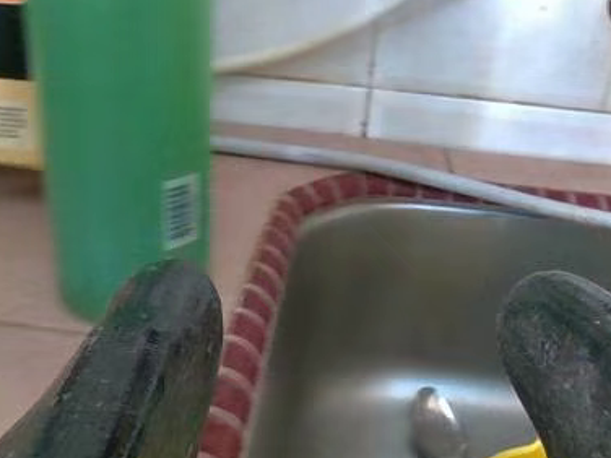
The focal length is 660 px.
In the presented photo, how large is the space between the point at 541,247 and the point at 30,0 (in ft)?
1.010

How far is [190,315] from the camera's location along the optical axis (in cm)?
8.5

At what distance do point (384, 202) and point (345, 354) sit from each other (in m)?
0.098

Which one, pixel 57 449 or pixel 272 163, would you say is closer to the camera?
pixel 57 449

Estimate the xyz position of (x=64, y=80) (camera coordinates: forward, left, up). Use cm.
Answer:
(20.5, 7.5, 4.6)

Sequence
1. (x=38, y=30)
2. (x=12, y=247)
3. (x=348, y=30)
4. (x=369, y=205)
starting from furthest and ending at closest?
(x=348, y=30)
(x=369, y=205)
(x=12, y=247)
(x=38, y=30)

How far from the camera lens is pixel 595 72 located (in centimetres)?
43.7

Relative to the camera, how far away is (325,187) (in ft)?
1.263

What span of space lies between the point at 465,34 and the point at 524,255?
5.96 inches

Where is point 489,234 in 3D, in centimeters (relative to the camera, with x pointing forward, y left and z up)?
(39.4, -11.1, -0.3)

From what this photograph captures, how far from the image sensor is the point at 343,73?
1.477 feet

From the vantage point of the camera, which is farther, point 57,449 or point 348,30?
point 348,30

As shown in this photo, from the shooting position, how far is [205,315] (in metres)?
0.092

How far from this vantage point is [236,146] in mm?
411

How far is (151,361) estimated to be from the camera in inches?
2.80

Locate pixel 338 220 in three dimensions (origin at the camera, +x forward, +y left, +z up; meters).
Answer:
(0.372, -0.019, 0.005)

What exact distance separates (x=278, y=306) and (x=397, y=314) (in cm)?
14.8

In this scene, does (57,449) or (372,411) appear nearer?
(57,449)

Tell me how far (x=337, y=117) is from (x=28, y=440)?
1.364 feet

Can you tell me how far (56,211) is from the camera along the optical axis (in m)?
0.232

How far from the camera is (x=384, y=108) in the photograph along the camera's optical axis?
458 millimetres

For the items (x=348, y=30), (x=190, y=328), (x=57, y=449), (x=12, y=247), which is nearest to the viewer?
(x=57, y=449)

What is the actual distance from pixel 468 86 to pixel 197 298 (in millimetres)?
392
